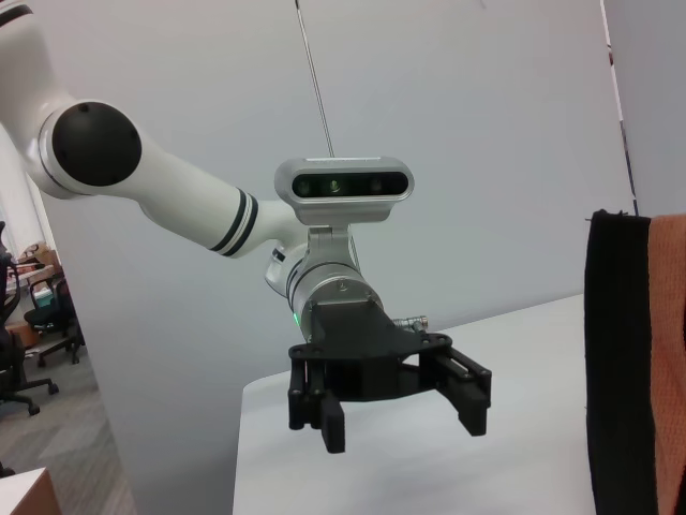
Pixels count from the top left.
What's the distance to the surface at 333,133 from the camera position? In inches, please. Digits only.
36.3

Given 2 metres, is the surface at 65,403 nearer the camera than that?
no

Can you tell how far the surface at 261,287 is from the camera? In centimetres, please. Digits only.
93.9

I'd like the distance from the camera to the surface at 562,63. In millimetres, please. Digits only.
944

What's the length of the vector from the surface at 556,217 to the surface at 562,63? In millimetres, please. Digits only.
221

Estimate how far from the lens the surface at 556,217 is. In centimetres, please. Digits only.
97.3

